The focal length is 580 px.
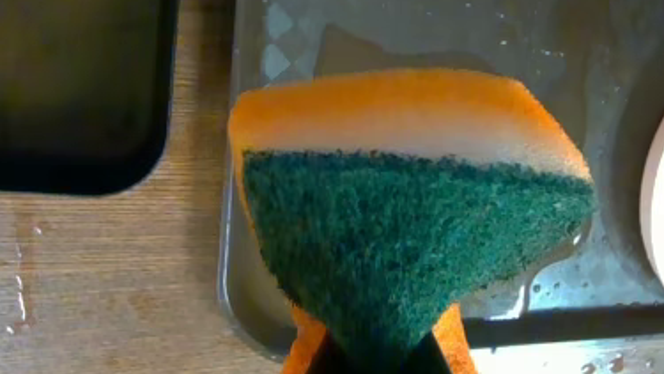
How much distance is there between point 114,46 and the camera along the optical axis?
241 mm

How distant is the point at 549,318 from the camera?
33.0 cm

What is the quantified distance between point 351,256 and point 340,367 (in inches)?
0.62

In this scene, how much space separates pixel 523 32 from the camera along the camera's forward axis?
27.9cm

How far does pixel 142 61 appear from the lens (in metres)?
0.245

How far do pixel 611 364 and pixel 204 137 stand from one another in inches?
11.02

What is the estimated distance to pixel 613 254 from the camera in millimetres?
328

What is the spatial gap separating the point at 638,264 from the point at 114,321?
0.289m

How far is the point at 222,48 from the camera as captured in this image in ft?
0.825

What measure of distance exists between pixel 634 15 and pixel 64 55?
0.279 metres

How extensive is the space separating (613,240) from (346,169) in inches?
12.17

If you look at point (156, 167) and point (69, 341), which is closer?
point (156, 167)

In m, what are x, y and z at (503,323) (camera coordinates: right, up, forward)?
(0.097, -0.076, 0.323)

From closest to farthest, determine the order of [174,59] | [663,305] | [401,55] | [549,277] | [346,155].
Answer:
[346,155] → [174,59] → [401,55] → [549,277] → [663,305]

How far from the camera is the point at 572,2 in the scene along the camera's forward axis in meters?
0.281

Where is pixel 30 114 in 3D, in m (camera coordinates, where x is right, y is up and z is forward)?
(-0.121, 0.030, 0.242)

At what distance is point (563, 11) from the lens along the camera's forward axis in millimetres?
281

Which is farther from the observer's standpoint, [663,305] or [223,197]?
[663,305]

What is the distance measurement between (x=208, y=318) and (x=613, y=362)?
247 millimetres

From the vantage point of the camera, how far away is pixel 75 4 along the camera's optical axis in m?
0.234

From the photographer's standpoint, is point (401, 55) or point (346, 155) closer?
point (346, 155)

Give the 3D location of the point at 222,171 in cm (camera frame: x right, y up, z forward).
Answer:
(-4.9, 0.8, 26.6)

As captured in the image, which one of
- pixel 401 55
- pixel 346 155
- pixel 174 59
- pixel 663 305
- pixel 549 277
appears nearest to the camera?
pixel 346 155
